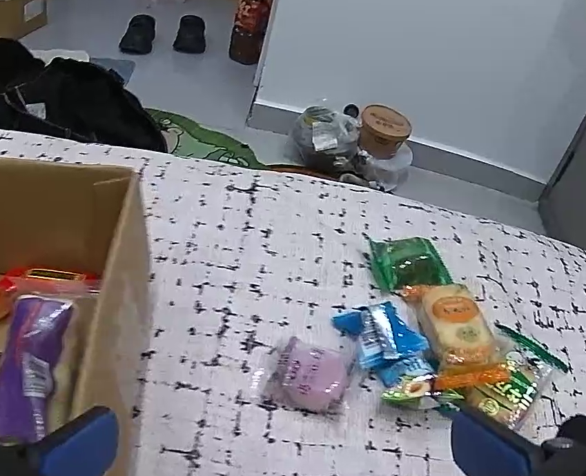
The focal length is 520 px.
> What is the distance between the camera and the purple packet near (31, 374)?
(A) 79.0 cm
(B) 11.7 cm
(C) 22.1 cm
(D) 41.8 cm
C
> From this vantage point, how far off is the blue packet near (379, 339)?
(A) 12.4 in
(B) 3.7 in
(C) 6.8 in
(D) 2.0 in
A
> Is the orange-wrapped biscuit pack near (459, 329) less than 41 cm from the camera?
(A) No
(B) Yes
B
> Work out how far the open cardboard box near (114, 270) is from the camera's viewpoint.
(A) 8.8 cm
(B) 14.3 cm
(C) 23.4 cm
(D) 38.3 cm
C
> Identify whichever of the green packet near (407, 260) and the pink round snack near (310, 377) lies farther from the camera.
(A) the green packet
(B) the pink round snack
A
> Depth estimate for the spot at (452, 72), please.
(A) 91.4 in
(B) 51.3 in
B
